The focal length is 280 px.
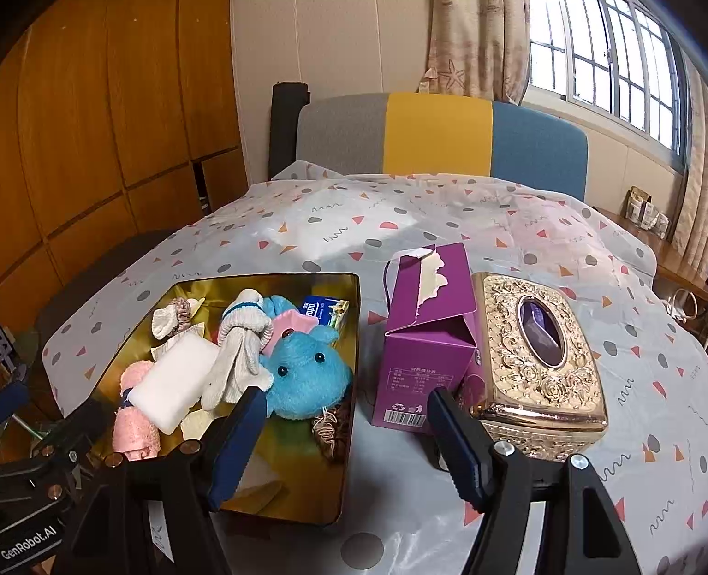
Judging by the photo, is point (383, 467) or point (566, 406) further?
point (383, 467)

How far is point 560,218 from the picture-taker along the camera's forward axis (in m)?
0.542

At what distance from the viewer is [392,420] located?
0.221 metres

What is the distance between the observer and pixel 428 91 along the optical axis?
946mm

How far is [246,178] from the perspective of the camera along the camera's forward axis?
149.5cm

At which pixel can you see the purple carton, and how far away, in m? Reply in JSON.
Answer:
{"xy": [426, 356], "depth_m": 0.170}

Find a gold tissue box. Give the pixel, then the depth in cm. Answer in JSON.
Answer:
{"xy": [542, 356], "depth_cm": 16.6}

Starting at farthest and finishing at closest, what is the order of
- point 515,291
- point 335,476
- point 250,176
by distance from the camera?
1. point 250,176
2. point 515,291
3. point 335,476

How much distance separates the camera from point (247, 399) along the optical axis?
0.094 metres

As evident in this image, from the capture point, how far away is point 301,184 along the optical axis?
0.895m

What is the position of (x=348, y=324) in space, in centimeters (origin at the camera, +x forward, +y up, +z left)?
(34.3, -4.5, 0.7)

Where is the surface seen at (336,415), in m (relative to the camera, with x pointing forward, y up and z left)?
(0.210, -0.102, 0.014)

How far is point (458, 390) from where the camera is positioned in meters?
0.183

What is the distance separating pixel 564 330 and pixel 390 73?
1.248 meters

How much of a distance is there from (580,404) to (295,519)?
221 millimetres

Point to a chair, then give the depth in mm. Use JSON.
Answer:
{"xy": [438, 134], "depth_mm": 849}

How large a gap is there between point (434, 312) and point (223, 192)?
1475 mm

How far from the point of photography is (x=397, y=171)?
94.7cm

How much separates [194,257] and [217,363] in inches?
16.18

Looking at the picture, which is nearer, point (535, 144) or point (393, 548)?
point (393, 548)
